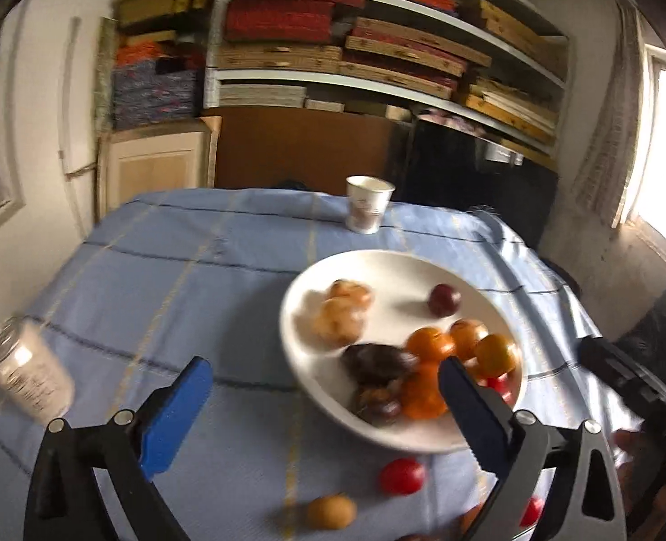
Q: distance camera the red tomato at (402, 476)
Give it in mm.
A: Around 144 mm
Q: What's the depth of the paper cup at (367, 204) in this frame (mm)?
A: Around 437 mm
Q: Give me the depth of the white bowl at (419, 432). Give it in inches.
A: Around 7 in
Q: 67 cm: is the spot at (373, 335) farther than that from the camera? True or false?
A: False
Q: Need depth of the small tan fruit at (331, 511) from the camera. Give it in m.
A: Around 0.12 m
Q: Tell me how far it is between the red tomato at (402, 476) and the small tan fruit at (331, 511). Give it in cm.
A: Around 5 cm
